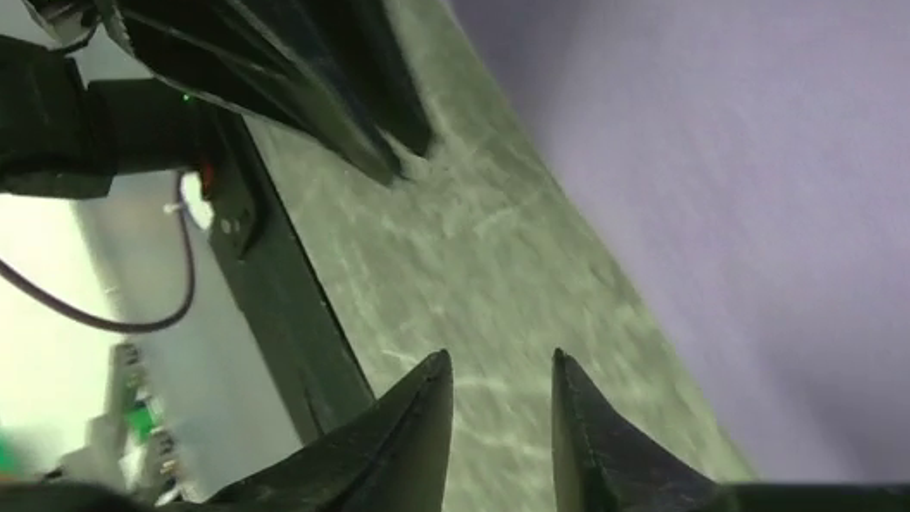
> How far from the camera would you say the lavender cloth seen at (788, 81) is?
17.6 centimetres.
> Does the ray from the fingers go within 4.1 centimetres of the lavender cloth? Return a boolean.
False
